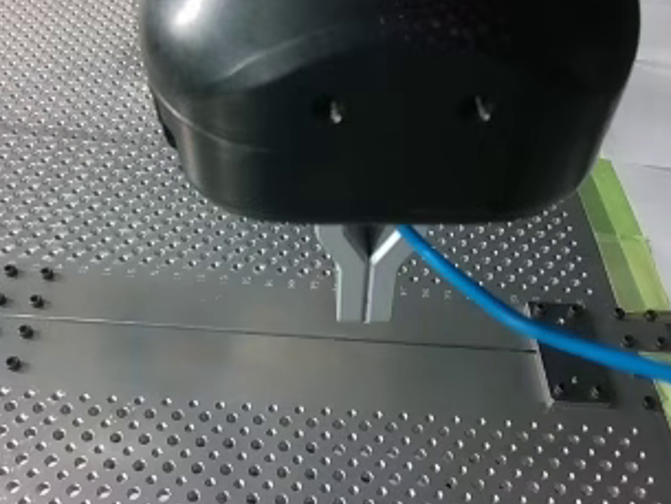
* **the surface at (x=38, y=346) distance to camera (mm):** 513
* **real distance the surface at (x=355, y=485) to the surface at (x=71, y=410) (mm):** 214
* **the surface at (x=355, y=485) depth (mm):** 467
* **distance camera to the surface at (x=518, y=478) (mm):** 485
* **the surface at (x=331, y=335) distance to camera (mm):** 553
